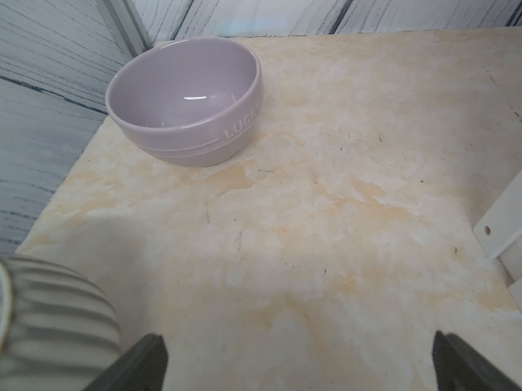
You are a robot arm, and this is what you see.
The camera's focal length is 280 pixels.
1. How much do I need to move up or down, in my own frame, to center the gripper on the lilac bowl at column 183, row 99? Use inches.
1.4 inches up
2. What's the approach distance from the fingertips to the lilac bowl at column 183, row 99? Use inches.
about 7.9 inches
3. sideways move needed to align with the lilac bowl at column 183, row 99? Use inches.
3.9 inches left
